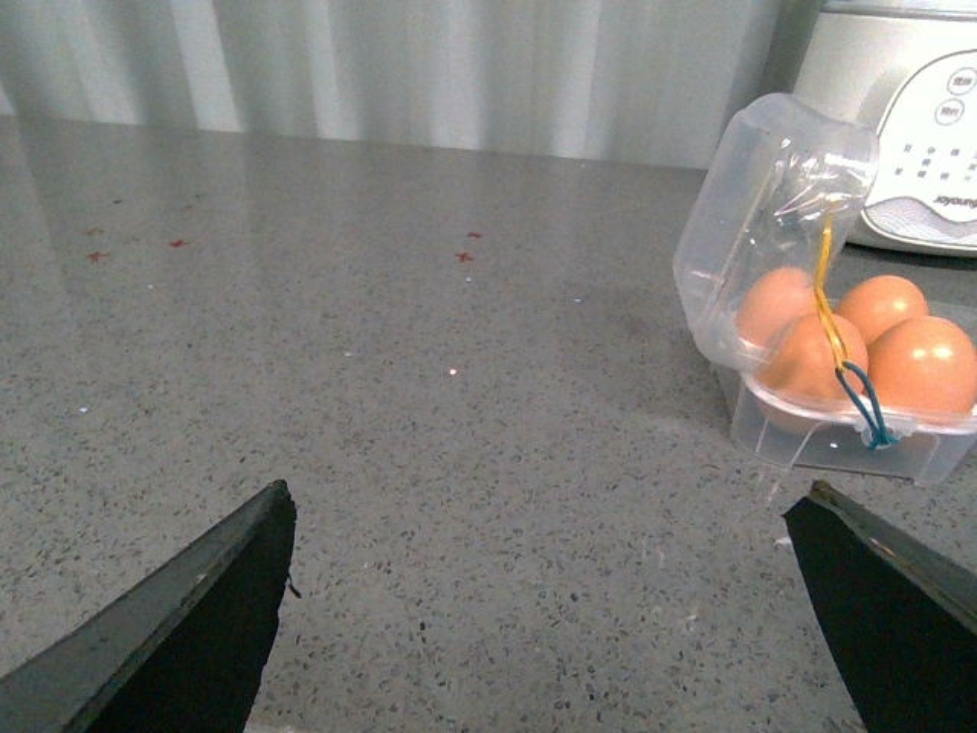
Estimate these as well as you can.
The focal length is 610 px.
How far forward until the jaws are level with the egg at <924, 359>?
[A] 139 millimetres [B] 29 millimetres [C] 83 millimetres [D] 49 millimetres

A

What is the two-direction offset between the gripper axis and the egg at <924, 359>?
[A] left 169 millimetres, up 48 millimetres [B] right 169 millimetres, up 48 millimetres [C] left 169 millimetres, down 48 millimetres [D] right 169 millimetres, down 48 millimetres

D

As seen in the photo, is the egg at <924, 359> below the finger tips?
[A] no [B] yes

A

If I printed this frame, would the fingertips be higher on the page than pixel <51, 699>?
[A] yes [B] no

A

